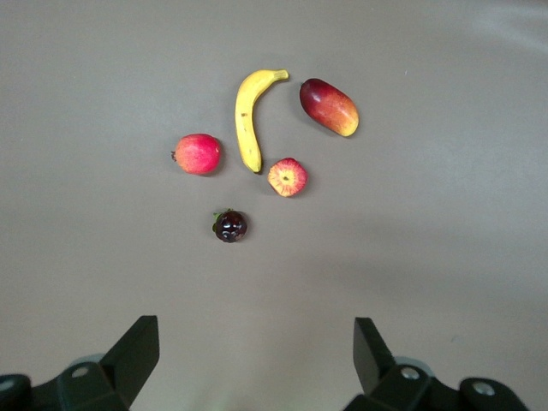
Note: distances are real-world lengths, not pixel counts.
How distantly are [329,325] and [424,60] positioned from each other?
538mm

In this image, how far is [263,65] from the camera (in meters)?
0.613

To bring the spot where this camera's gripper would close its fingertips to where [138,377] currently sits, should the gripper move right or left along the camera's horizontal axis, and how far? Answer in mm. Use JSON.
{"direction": "left", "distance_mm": 45}

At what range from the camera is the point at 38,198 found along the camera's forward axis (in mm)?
666

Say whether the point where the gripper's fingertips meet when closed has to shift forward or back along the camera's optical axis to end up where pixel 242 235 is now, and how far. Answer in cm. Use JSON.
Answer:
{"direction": "forward", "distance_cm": 45.6}

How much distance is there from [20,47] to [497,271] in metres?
1.012

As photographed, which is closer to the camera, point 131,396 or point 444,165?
point 131,396

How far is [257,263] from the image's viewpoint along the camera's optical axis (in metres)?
0.663

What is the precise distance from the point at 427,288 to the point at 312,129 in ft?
1.261

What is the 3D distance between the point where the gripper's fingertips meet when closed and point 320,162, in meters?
0.499

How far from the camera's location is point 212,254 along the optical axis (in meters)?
0.665

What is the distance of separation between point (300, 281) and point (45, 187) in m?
0.546

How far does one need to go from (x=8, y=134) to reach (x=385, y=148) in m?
0.737

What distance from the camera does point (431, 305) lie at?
2.154ft

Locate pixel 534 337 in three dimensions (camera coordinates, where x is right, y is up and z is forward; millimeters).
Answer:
(513, -256, 655)

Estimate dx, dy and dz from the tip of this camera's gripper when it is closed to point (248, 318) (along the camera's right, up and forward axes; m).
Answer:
(-0.047, -0.161, 0.515)

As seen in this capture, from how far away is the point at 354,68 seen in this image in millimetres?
605

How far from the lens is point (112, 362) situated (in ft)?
0.375

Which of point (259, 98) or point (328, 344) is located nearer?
point (259, 98)

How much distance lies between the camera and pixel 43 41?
24.62 inches

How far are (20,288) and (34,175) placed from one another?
24.4 cm

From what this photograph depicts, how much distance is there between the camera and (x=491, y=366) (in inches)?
26.29

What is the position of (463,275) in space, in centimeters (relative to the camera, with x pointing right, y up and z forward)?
(36.6, -12.9, 64.5)

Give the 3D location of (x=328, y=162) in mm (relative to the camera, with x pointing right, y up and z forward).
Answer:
(98, 89, 630)

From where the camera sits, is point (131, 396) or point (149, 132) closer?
point (131, 396)
